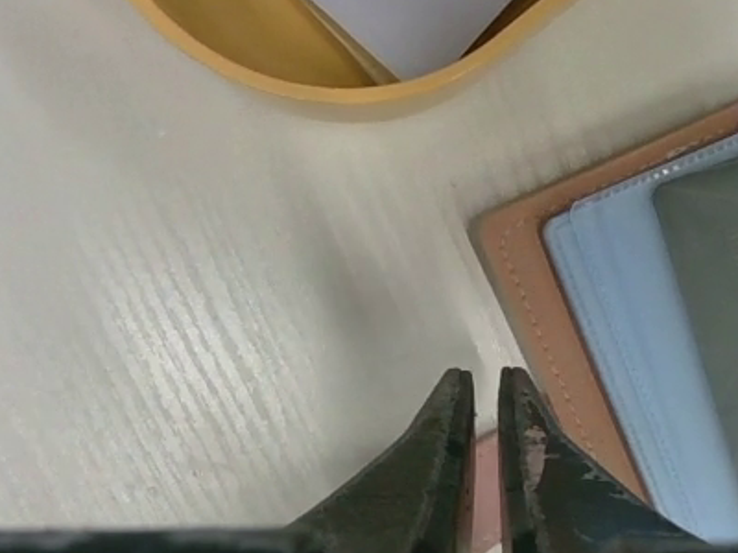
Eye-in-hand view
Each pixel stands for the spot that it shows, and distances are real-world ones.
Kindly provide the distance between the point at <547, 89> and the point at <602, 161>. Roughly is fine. 0.02 m
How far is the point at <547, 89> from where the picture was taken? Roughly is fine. 0.16 m
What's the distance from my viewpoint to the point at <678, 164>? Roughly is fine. 0.15 m
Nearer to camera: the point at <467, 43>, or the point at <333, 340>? the point at <467, 43>
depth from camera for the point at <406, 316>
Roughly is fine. 0.17 m
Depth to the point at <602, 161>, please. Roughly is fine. 0.16 m
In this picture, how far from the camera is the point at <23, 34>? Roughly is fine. 0.16 m
